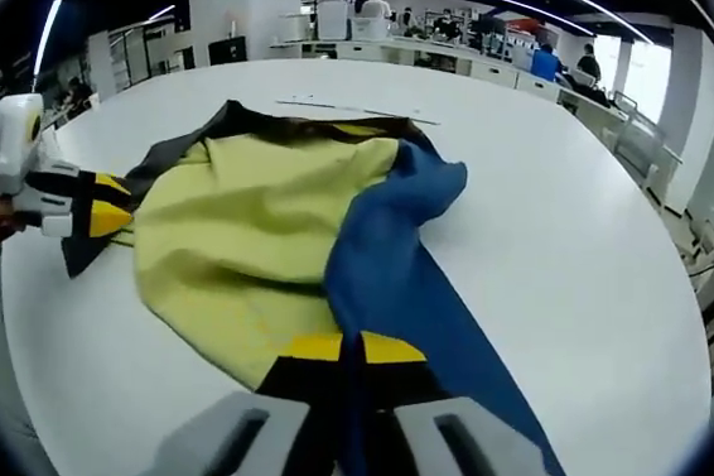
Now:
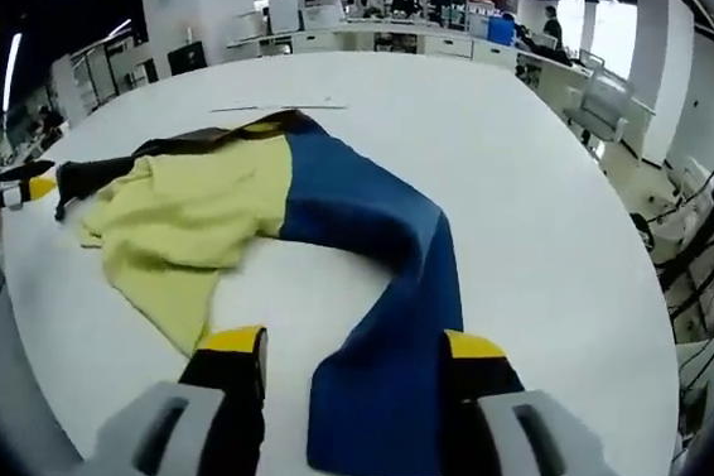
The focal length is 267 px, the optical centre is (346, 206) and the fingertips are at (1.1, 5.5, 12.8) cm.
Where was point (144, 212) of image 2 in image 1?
[194, 206]
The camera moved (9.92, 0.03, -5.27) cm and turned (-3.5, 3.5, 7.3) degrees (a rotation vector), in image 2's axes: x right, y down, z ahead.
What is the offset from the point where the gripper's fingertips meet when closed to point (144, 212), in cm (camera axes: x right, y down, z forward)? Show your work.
In image 1: (194, 206)
Lens distortion: too large to triangulate
Estimated depth ≈ 23.1 cm
Right of the camera ≈ -22.1 cm
Down from the camera ≈ 0.7 cm
Offset = (right, down, depth) - fingertips = (-22.1, 0.7, 23.1) - (1.1, 5.5, 12.8) = (-23.2, -4.8, 10.3) cm
Between the fingers? no
